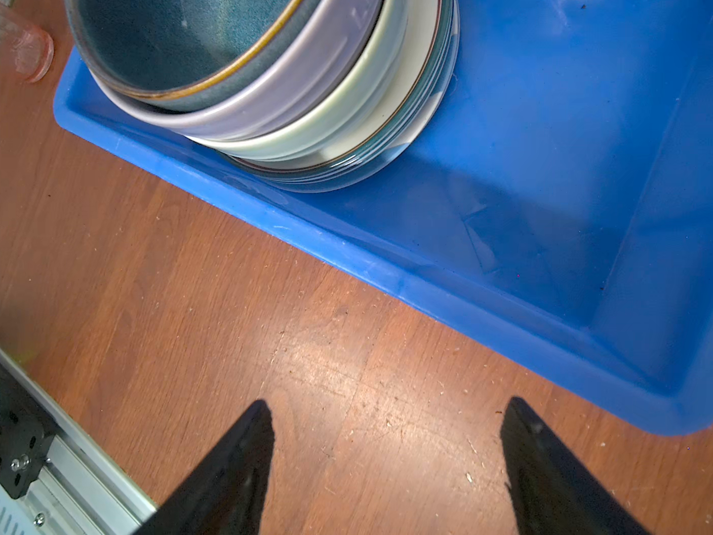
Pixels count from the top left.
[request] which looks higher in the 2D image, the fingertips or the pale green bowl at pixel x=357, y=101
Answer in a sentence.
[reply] The pale green bowl at pixel x=357, y=101 is higher in the 2D image.
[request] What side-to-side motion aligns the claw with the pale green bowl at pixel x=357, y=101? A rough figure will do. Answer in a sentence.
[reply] The lateral shift required before the jaws line up with the pale green bowl at pixel x=357, y=101 is 12 millimeters left.
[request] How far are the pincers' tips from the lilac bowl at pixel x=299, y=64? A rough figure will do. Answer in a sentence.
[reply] Measured at the fingertips, my distance to the lilac bowl at pixel x=299, y=64 is 115 millimeters.
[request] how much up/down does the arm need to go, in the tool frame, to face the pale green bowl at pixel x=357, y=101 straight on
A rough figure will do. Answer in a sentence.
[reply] Relative to where the jaws point in the wrist view, the pale green bowl at pixel x=357, y=101 is 63 millimeters up.
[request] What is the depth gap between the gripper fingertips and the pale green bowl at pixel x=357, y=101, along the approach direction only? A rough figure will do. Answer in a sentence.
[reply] The forward offset of the pale green bowl at pixel x=357, y=101 from the gripper's fingertips along the approach axis is 112 millimeters.
